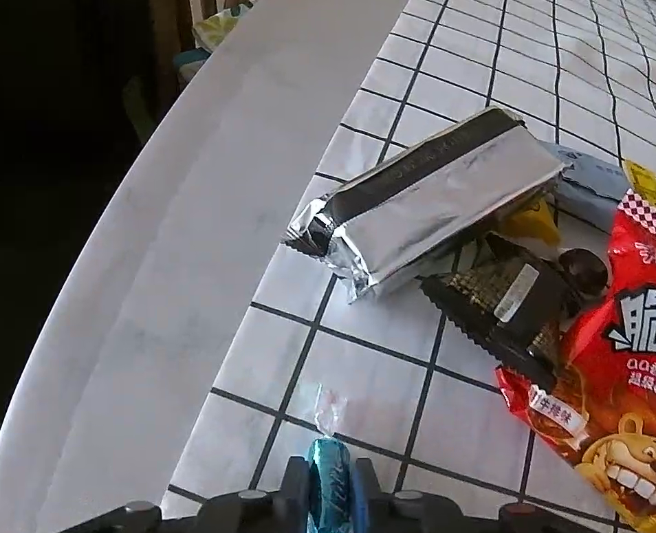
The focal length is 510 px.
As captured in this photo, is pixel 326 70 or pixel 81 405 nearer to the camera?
pixel 81 405

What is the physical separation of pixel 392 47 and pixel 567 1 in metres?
0.272

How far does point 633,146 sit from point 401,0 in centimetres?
20.7

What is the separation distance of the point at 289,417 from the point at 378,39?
26.2 centimetres

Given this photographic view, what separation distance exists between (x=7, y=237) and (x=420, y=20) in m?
0.403

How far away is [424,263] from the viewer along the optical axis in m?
0.197

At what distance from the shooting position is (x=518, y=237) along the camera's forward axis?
0.760 feet

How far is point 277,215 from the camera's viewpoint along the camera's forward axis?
22.9 centimetres

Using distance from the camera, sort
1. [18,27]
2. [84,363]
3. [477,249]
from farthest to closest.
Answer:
[18,27] → [477,249] → [84,363]

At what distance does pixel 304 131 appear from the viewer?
0.865 ft

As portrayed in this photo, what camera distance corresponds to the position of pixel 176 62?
2.203 feet

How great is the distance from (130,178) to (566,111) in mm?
274

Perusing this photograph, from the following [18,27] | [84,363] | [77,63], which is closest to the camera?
[84,363]

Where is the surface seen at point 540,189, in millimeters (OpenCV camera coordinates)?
(88, -34, 201)

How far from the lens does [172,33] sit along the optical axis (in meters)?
0.637

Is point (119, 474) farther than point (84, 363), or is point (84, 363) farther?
point (84, 363)

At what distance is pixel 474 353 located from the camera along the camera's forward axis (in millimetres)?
201

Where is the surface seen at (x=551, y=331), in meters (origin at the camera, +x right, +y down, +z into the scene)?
(0.080, 0.021, 0.171)

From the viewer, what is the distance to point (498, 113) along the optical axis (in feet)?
0.712

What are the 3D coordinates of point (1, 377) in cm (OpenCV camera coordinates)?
(-28.8, 8.6, 37.9)

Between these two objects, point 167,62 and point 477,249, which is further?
point 167,62

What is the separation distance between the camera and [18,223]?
43.5cm
